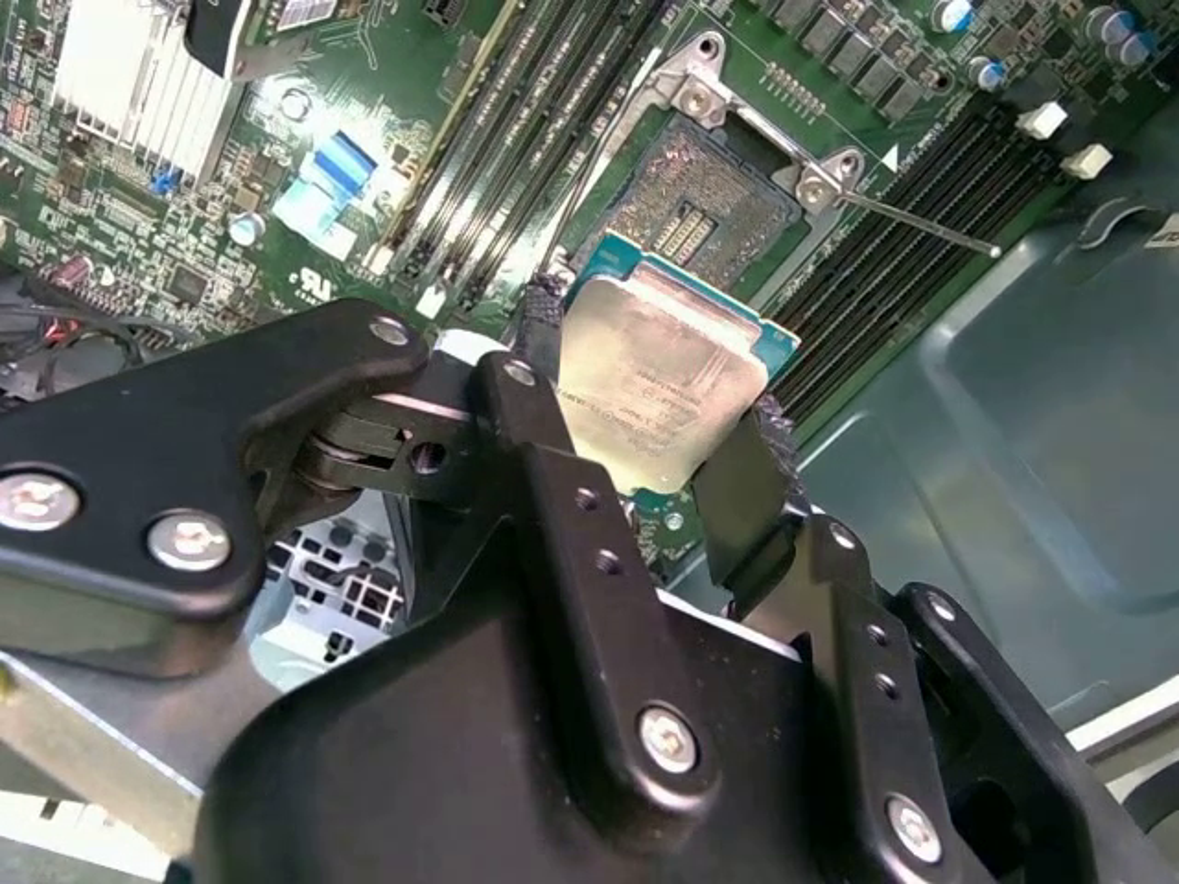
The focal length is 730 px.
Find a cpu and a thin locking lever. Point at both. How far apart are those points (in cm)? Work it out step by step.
Cpu: pixel (654, 378), depth ≈ 14.5 cm
Thin locking lever: pixel (922, 221), depth ≈ 23.1 cm
Difference across the image ≈ 10.9 cm
Depth difference = 23.1 − 14.5 = 8.6 cm
Straight-line distance = √(difference across the image² + depth difference²) = √(10.9² + 8.6²) = 13.9 cm
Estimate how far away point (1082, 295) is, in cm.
20.9
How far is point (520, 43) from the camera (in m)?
0.206
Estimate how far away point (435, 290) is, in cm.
23.6
